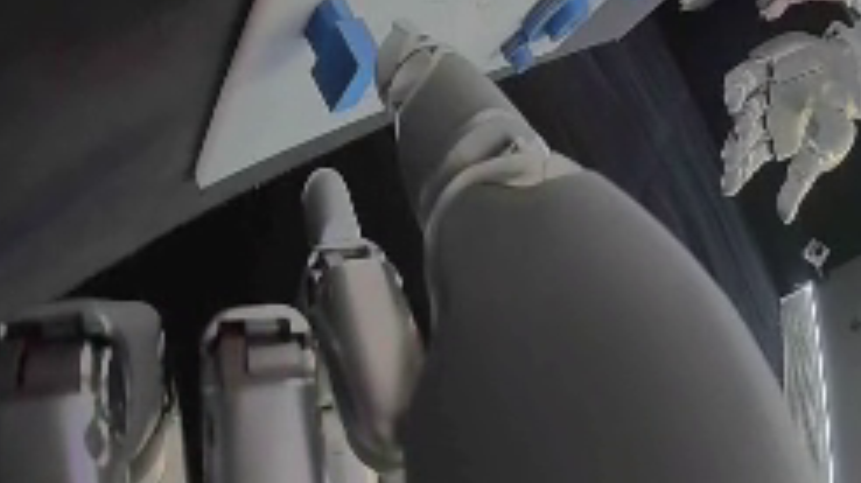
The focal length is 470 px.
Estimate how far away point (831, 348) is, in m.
2.06
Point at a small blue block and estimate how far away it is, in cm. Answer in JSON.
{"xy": [344, 54], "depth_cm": 13.9}
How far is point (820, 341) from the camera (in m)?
2.17
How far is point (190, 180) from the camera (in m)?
0.20
